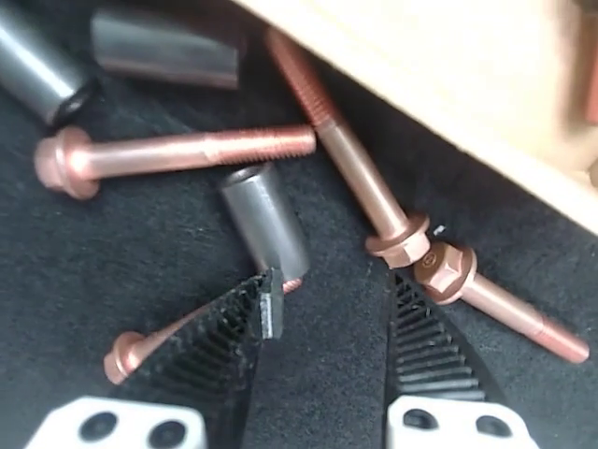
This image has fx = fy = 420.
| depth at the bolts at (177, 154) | 11 cm |
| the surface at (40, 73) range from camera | 10 cm |
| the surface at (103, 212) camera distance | 13 cm |
